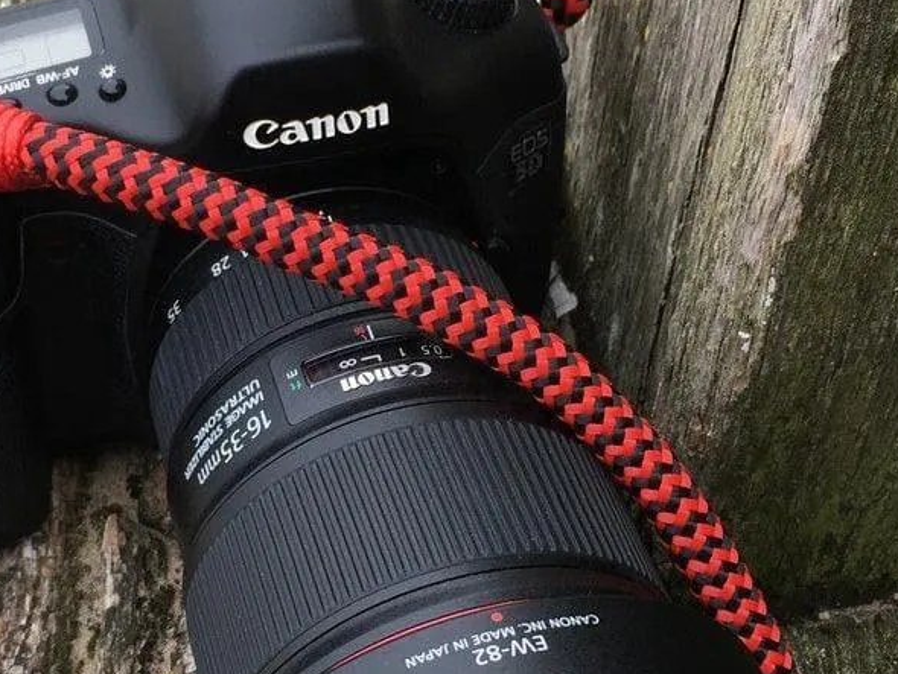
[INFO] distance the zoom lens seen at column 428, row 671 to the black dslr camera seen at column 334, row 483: 2 inches
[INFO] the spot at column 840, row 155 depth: 17 inches
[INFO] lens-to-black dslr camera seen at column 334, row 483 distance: 17 inches
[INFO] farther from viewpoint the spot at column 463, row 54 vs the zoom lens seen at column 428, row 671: the spot at column 463, row 54
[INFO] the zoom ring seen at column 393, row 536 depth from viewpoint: 17 inches
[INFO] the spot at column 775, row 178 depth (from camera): 17 inches
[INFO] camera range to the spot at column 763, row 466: 19 inches
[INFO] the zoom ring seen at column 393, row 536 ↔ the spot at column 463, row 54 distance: 4 inches
